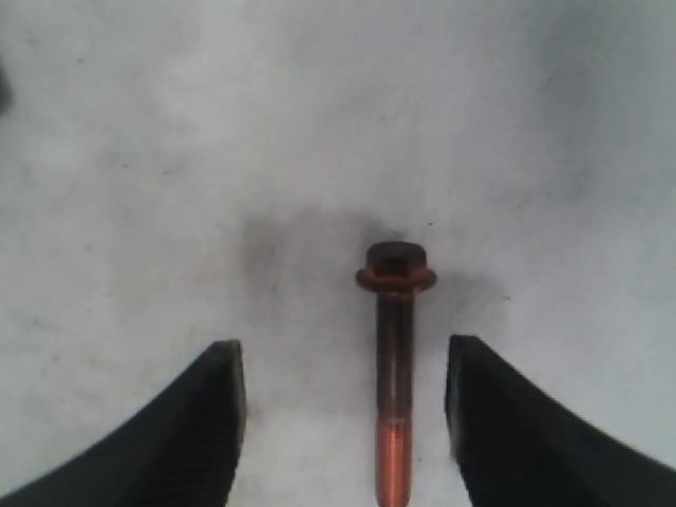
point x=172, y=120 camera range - 145 mm
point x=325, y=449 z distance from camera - 158 mm
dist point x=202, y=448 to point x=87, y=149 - 95 mm
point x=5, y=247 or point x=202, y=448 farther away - point x=5, y=247
